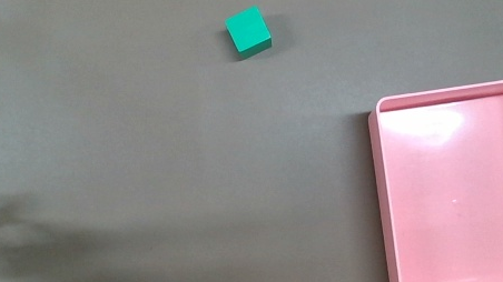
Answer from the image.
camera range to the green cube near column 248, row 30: 58.2 cm
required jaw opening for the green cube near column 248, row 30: 4.8 cm
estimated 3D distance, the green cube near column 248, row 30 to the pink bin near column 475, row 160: 37.9 cm
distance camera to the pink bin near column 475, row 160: 63.4 cm
